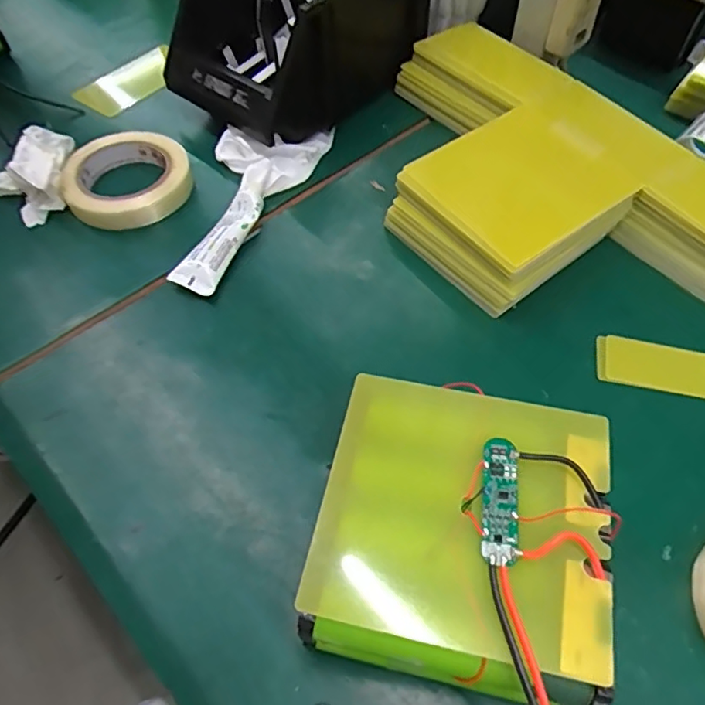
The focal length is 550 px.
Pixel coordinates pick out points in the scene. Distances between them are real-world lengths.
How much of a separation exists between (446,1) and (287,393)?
47.6cm

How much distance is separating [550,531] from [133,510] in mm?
248

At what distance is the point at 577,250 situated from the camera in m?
0.469

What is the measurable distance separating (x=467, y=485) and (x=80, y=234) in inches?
15.55

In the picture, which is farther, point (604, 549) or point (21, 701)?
point (21, 701)

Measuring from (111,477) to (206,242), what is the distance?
0.205m

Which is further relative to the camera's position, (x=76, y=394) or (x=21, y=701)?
(x=21, y=701)

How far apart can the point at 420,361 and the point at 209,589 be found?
21.5 cm

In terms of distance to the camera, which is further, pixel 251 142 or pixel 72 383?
pixel 251 142

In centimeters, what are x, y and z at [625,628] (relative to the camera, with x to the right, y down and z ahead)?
(15.7, 15.9, 31.2)

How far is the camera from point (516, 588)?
25.4cm

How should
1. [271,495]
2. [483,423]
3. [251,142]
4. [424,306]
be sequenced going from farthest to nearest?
[251,142] → [424,306] → [271,495] → [483,423]

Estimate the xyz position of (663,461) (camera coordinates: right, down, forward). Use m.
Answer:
(0.210, 0.074, 0.371)

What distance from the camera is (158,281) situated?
455 millimetres

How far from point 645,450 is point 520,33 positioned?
0.448 meters

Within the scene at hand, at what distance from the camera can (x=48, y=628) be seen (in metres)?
0.964

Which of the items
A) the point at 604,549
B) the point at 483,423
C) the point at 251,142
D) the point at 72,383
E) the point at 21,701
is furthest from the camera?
the point at 21,701

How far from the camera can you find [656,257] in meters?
0.453

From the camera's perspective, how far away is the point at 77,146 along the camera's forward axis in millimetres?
514

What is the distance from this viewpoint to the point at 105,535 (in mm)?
337

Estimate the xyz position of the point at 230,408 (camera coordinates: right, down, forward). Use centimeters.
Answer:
(-8.7, 4.0, 39.4)

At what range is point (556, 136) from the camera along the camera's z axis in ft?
1.575

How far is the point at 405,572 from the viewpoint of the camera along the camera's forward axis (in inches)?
10.37
